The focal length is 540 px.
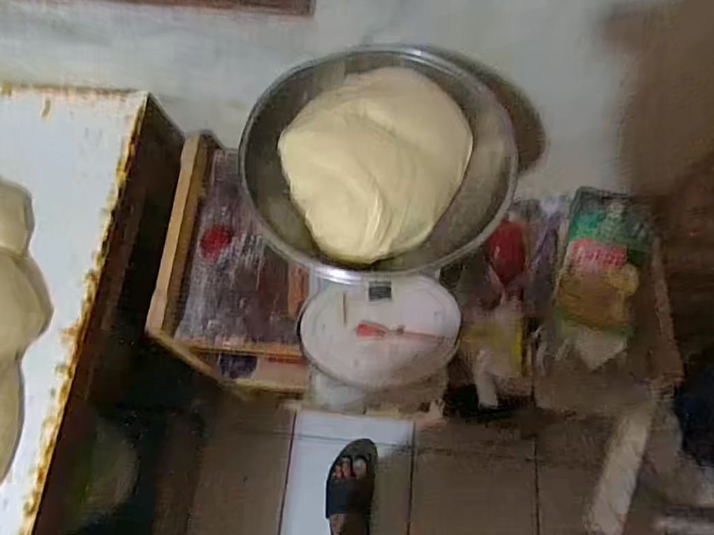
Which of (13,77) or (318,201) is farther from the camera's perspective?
(13,77)

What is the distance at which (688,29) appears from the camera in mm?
679

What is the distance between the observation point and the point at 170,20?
0.64 meters

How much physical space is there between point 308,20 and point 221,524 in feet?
3.62

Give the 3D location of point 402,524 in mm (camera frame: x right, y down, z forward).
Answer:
(107, 604, 1274)

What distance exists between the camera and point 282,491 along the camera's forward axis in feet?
4.28

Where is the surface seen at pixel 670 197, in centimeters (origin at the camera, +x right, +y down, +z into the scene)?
(46.8, -10.4, 80.9)

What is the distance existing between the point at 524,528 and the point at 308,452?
0.54 m

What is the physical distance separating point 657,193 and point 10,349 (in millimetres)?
900

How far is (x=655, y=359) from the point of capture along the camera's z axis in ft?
2.58

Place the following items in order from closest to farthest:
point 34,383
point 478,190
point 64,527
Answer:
point 478,190 → point 34,383 → point 64,527

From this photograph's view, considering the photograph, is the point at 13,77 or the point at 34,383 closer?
the point at 34,383

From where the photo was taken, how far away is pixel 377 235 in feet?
1.52

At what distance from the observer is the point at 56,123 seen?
74.6cm

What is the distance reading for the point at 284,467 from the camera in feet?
4.33

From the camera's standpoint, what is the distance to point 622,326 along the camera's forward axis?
801 mm

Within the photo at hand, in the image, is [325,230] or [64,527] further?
[64,527]

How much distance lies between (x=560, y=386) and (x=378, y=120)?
535mm

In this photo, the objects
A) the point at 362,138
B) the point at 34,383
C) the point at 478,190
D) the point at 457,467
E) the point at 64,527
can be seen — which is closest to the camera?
the point at 362,138

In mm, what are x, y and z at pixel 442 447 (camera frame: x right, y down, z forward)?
(209, 440, 1323)

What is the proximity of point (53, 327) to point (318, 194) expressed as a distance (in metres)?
0.38

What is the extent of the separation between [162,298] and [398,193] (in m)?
0.39

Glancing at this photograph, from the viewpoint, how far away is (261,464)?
1310 mm
